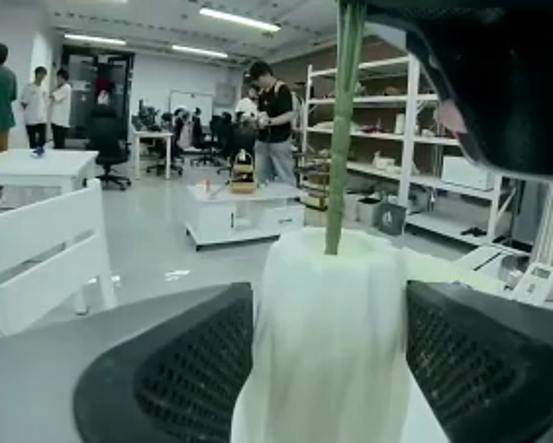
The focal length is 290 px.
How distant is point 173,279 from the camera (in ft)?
6.360

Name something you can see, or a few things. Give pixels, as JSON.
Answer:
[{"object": "white ribbed vase", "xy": [332, 387]}, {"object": "stem", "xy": [340, 144]}]

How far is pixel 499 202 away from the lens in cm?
200.0

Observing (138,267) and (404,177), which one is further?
(404,177)

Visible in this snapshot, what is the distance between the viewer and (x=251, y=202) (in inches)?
97.17

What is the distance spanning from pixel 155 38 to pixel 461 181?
5.442m

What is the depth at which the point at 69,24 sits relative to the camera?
4363mm

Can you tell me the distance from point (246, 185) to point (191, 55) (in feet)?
12.403

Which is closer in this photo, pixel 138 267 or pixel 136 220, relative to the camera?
pixel 138 267

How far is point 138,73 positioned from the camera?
476.4 cm

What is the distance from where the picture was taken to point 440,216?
9.323 feet

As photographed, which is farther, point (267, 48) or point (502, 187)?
point (267, 48)

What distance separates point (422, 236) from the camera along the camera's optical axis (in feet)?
9.184

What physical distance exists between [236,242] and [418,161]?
2203 mm

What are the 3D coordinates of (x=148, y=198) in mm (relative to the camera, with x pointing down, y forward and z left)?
(-222, 3533, 1542)

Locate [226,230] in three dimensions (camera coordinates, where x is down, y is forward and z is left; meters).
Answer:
(0.073, 2.376, 0.389)

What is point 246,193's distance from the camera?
2515mm

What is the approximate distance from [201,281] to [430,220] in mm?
2192
